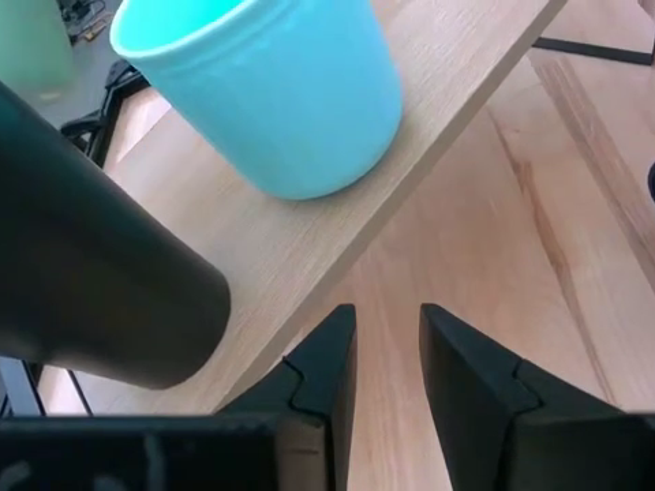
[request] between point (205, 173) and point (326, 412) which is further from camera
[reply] Point (205, 173)
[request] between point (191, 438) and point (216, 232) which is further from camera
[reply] Point (216, 232)
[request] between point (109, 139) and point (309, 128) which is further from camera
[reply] Point (109, 139)
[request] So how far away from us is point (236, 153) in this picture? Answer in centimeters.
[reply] About 16.7 cm
